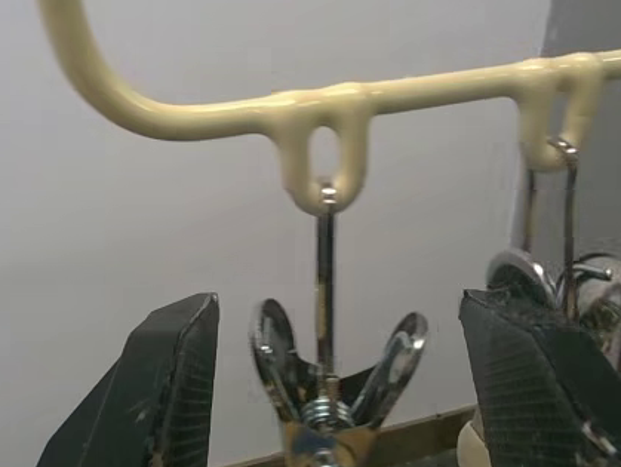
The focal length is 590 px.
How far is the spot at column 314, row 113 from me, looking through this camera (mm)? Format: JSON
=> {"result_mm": 113}
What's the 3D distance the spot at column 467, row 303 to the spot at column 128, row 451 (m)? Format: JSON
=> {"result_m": 0.066}
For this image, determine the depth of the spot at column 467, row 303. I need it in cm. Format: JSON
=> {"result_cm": 10.5}
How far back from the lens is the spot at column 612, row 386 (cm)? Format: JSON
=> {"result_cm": 6.8}
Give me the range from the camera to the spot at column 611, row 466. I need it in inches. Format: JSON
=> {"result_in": 2.4}
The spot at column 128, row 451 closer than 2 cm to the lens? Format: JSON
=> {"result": false}
